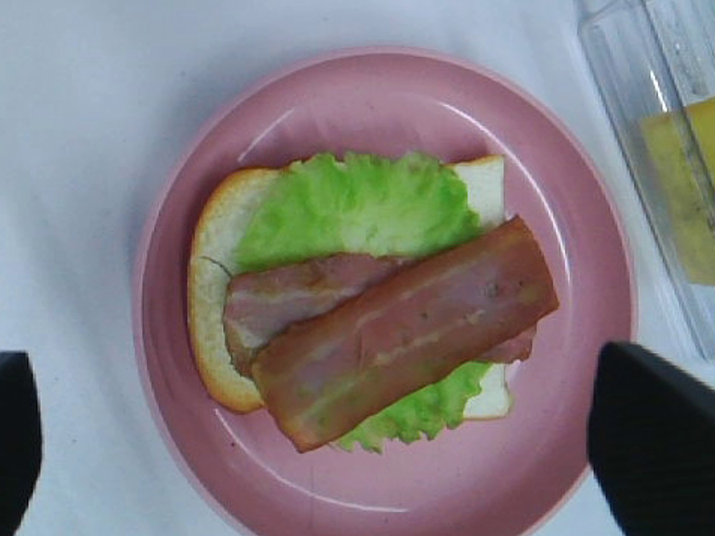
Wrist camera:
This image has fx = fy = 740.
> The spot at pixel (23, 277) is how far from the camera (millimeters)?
approximately 282 millimeters
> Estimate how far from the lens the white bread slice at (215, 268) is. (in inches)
approximately 11.0 inches
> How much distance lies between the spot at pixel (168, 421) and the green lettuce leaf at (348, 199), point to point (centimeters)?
approximately 10.8 centimeters
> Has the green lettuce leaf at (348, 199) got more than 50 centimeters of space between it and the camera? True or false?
false
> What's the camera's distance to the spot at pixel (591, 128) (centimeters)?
approximately 34.9 centimeters
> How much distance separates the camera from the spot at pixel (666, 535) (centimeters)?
approximately 10.6 centimeters
